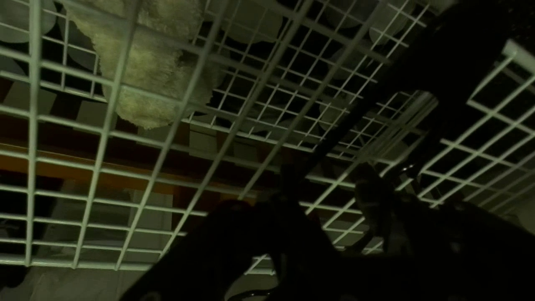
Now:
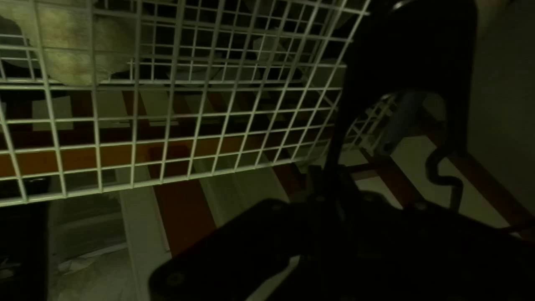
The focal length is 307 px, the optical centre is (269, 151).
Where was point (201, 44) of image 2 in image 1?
[273, 104]
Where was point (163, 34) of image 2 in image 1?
[239, 84]
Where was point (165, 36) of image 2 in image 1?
[240, 87]
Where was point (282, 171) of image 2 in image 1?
hidden
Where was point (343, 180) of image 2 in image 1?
on the gripper
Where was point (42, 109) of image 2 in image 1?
[90, 109]
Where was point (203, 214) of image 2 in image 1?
hidden
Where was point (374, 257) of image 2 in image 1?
on the gripper
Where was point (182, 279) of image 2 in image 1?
on the gripper
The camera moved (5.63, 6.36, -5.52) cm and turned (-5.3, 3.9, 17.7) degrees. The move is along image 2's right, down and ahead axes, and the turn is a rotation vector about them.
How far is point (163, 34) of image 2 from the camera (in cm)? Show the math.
In image 1: (239, 84)
Lens distortion: small
Corrected for the turn = (239, 84) rotated by (5.3, -3.9, -17.7) degrees = (193, 69)
Shift in y = 69 − 34 = 35 px
Pixels from centre = 69 − 151 = -82 px
Depth = (focal length × move down − pixels from centre × move ahead) ÷ shift = (307 × 6.36 − (-82) × (-5.52)) ÷ 35 = (1952.52 − 452.64) ÷ 35 = 1499.88 ÷ 35 = 42.9 cm
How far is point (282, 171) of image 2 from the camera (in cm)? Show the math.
In image 1: hidden, so can't triangulate
Estimated depth ≈ 80.3 cm
